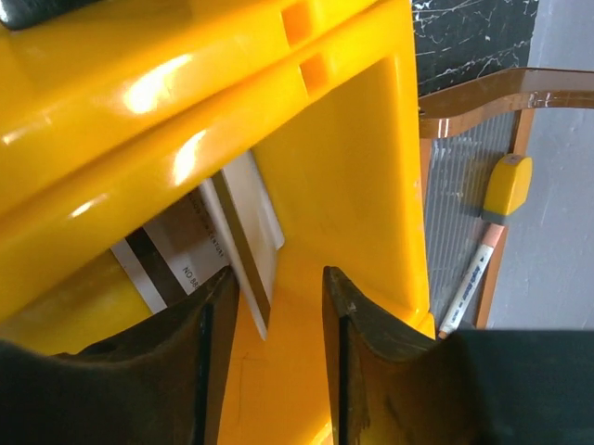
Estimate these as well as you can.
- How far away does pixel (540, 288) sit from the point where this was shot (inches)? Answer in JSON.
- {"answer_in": 18.5}
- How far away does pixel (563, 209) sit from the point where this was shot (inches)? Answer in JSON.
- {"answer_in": 16.3}
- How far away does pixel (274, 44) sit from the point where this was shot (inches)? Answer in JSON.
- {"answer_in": 2.8}
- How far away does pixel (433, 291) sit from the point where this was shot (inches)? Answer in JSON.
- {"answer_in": 13.4}
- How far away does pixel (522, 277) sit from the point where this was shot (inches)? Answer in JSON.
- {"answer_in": 18.9}
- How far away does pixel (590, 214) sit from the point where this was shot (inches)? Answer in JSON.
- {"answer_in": 15.7}
